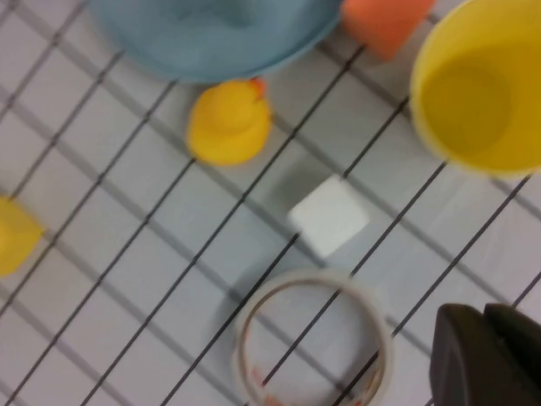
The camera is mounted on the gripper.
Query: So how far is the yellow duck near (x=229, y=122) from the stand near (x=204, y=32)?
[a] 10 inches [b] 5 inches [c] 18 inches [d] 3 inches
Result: [d]
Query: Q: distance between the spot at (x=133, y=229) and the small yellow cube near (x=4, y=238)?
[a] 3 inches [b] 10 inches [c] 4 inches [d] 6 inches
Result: [a]
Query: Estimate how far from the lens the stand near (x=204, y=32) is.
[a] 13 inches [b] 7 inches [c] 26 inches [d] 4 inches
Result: [a]
